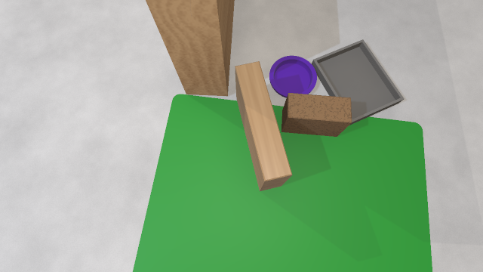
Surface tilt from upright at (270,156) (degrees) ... 90
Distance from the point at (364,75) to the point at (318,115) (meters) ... 0.10
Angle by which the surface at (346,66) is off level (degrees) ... 0
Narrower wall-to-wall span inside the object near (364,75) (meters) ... 0.06
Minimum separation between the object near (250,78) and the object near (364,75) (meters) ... 0.07
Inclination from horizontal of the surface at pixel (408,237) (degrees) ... 0
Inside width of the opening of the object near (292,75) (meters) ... 0.04
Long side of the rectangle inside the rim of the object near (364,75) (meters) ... 0.07
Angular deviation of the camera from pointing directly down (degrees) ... 18
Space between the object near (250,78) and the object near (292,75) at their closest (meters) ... 0.02
